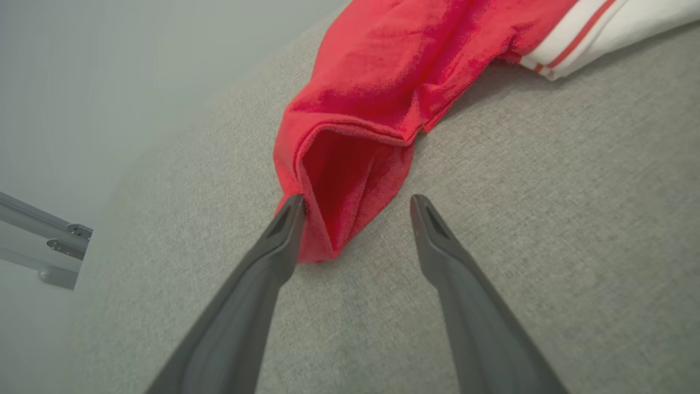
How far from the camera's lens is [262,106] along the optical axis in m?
0.27

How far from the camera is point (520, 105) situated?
0.15 m

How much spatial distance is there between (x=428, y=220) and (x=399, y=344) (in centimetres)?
6.3

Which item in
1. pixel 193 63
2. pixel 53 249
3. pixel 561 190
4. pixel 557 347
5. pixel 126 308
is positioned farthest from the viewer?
pixel 53 249

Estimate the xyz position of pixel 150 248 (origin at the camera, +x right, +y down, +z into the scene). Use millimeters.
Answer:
(-168, 51, 220)

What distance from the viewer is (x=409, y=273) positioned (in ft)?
0.42

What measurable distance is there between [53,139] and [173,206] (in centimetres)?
60.1

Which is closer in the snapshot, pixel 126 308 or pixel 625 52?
pixel 625 52

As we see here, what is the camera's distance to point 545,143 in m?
0.13

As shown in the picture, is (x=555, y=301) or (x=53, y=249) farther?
(x=53, y=249)

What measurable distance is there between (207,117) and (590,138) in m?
0.35

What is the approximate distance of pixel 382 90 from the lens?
14.6 centimetres

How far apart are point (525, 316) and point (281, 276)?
0.10 metres

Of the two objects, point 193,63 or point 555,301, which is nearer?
point 555,301

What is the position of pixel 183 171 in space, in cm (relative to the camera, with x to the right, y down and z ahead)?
(-16.8, -1.7, 26.8)

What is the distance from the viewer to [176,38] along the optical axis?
53.7 cm

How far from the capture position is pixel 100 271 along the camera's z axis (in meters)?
0.25

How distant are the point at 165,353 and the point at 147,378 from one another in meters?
0.02

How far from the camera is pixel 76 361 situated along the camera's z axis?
0.19m

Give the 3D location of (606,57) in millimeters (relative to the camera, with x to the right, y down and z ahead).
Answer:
(143, -73, 141)

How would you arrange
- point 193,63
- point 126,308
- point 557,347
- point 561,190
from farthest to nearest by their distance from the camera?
point 193,63
point 126,308
point 561,190
point 557,347

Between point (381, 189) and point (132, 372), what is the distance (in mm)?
195

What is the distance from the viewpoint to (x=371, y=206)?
15.3 cm
